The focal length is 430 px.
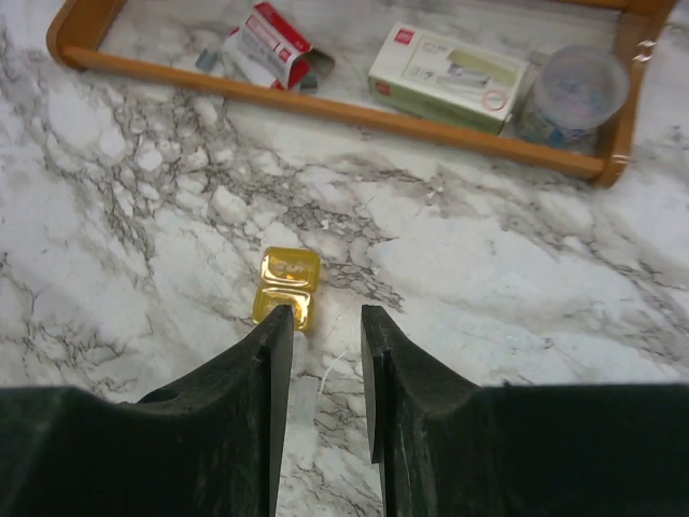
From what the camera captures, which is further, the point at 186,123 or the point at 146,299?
the point at 186,123

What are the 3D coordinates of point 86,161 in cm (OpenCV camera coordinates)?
(-23.4, -9.0, 37.9)

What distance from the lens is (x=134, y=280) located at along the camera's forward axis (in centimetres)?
33.9

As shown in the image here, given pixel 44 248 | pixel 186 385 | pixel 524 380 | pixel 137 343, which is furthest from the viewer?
pixel 44 248

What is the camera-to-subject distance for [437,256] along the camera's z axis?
0.319 meters

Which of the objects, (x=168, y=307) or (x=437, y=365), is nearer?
(x=437, y=365)

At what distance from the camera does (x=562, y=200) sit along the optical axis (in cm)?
32.3

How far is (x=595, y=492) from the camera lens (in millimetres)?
30

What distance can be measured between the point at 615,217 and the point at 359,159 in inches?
7.92

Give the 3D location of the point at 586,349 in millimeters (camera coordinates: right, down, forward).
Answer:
(165, 61, 289)

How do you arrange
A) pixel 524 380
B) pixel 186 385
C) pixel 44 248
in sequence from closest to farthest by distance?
pixel 186 385
pixel 524 380
pixel 44 248

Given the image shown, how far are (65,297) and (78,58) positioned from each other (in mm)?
219

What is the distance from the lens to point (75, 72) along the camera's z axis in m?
0.411

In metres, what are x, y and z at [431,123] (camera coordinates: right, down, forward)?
(0.064, -0.103, 0.319)

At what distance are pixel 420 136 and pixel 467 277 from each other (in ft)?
0.379

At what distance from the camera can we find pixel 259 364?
9.1 cm

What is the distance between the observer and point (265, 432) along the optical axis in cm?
9.3

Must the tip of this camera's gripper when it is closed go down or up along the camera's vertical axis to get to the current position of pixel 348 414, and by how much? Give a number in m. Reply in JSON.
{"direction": "down", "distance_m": 0.088}

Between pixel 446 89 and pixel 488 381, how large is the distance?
21.4 centimetres

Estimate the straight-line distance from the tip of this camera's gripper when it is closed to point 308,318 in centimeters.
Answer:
14.6

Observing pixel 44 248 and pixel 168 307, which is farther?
pixel 44 248

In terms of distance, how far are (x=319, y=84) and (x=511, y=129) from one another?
0.169 meters

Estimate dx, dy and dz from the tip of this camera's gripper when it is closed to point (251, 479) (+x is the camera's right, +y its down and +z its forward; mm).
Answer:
(-11, 23, -70)

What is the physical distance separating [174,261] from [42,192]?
0.150 m

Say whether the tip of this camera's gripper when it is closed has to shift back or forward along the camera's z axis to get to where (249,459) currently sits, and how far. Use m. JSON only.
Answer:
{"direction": "back", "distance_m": 0.072}

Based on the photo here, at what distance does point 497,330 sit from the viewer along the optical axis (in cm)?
29.9

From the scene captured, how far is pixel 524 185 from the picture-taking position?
0.329m
